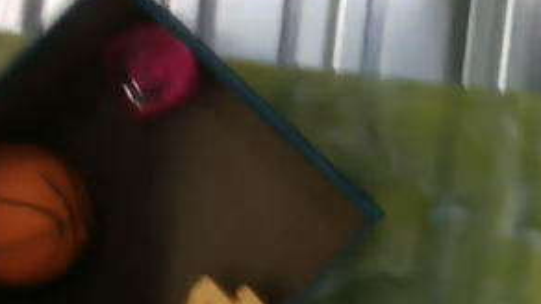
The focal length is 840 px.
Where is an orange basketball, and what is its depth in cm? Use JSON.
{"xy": [26, 208], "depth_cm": 33.0}
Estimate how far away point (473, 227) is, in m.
0.390
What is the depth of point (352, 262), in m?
0.388
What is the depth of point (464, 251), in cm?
39.0
